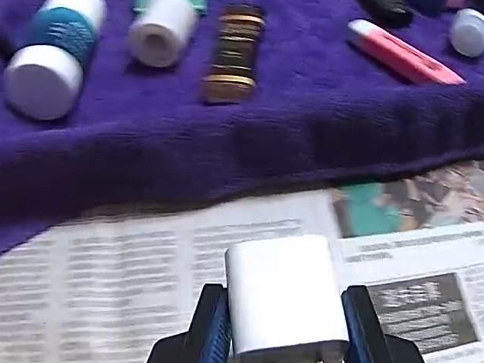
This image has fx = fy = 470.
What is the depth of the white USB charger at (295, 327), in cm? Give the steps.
True span ≈ 2.6 cm
Opposite edges: (231, 333), (346, 324)
Span in the image = sqrt((346 - 231)^2 + (333 - 324)^2) = 115 px
Depth = focal length * true span / span in the image = 470 * 2.6 / 115 = 10.6 cm
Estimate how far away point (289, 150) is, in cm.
17.7
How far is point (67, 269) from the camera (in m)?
0.16
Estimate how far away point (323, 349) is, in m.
0.10
